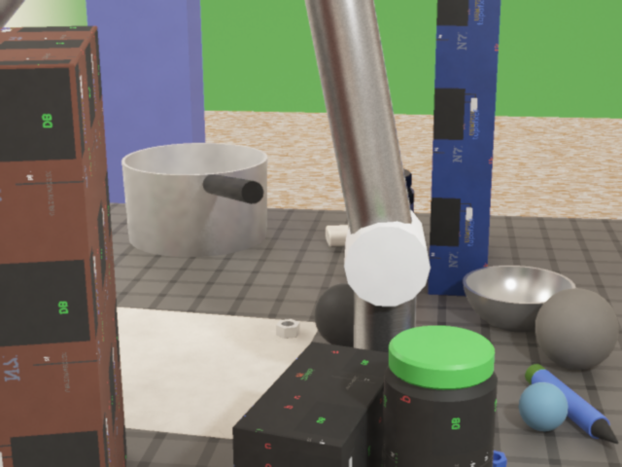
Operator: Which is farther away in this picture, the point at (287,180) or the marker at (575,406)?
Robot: point at (287,180)
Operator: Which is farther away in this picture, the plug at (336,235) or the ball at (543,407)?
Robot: plug
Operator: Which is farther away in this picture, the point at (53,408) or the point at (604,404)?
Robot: point at (604,404)
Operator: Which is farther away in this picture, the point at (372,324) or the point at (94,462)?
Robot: point at (372,324)
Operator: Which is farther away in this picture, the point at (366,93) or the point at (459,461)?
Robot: point at (366,93)
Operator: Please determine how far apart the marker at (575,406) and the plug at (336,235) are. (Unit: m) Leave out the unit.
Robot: 0.453
